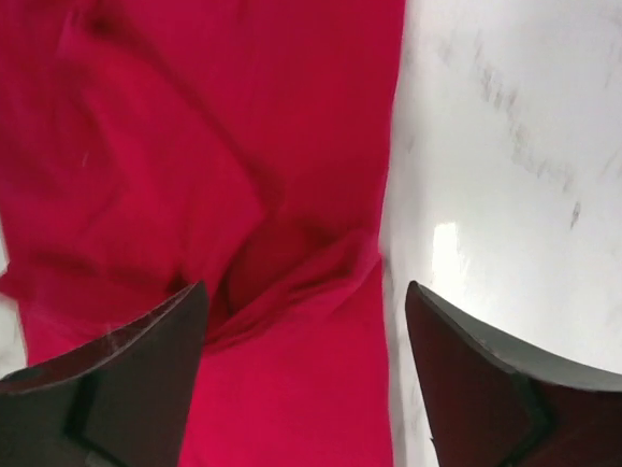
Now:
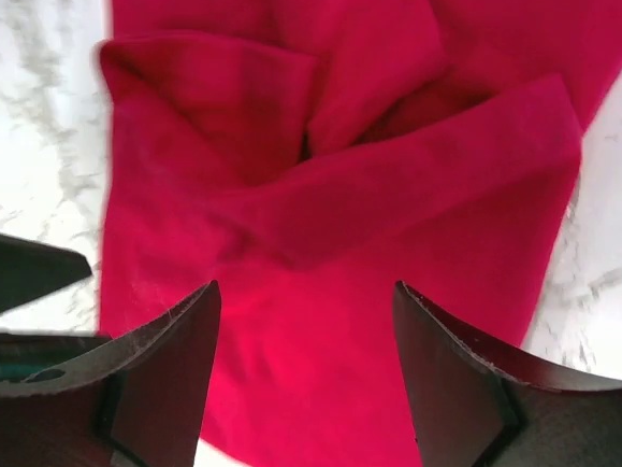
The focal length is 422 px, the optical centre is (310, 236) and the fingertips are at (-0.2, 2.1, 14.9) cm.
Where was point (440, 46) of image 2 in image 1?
[254, 193]
